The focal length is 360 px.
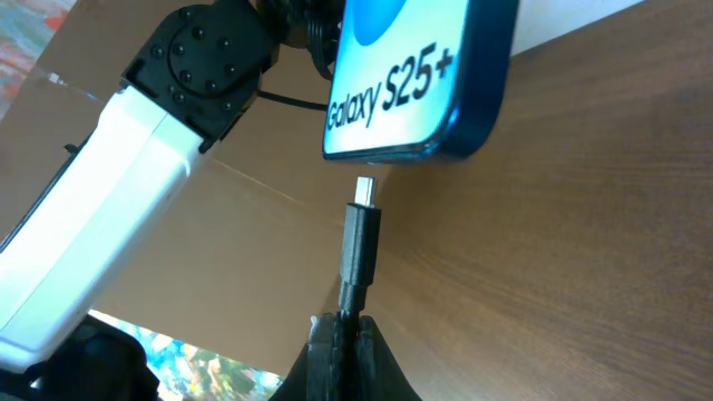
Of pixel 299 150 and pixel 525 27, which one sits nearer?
pixel 525 27

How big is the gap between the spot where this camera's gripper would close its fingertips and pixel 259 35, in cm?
17.5

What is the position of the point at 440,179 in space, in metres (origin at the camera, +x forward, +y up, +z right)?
(0.678, 0.036, 0.163)

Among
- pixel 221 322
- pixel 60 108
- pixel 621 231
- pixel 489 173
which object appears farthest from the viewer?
pixel 221 322

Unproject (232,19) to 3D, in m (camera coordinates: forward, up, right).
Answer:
(0.196, 0.098, -0.066)

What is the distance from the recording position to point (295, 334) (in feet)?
2.90

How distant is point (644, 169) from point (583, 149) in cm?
8.1

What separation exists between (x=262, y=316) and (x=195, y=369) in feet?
4.11

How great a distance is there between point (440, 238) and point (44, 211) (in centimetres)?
50.2

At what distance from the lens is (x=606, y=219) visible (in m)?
0.36

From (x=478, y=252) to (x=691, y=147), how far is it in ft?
0.82

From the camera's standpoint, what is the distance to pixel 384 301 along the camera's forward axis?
650 mm

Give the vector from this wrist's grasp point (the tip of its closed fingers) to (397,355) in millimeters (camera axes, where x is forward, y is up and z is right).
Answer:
(452, -203, 67)

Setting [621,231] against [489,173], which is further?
[489,173]

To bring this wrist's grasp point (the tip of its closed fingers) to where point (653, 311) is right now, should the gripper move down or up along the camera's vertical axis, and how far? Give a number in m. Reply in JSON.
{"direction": "down", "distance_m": 0.055}

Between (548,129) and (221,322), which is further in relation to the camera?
(221,322)

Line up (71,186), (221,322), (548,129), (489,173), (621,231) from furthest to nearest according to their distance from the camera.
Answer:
(221,322)
(489,173)
(548,129)
(621,231)
(71,186)

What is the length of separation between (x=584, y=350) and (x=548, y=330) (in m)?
0.04

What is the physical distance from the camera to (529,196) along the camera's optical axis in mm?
462

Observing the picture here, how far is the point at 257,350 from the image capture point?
2.805ft

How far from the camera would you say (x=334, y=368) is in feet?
0.22

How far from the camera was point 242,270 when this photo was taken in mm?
829

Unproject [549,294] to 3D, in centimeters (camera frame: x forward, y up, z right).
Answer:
(37.3, -9.9, 20.4)

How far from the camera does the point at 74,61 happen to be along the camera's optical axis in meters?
0.70

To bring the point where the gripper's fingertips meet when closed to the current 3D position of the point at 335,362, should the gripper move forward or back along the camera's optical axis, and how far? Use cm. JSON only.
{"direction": "back", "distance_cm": 2.7}

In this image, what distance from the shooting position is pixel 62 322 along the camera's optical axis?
22.4 cm

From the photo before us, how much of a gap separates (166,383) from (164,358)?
0.14 m
